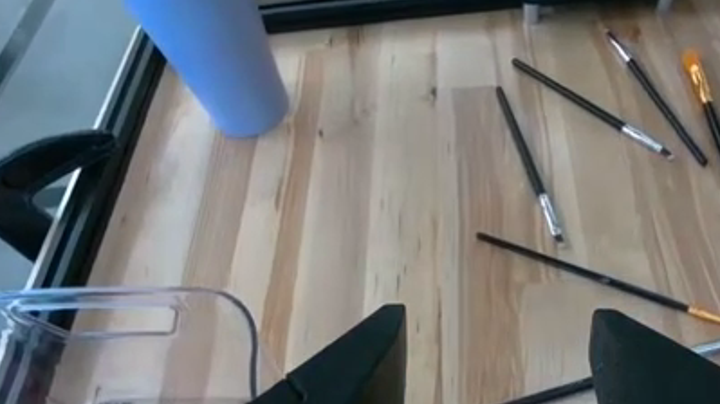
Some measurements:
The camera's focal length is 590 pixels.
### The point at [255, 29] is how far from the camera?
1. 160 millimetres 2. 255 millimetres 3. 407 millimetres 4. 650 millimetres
3

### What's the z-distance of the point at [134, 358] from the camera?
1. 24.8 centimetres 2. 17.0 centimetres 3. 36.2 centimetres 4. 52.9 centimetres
3

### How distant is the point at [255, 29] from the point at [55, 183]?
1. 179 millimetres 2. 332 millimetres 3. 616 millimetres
1

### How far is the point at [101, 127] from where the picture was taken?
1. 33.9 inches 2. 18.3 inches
2

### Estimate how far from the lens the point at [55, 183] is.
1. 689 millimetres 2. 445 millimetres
2

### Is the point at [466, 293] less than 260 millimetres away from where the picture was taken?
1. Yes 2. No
2

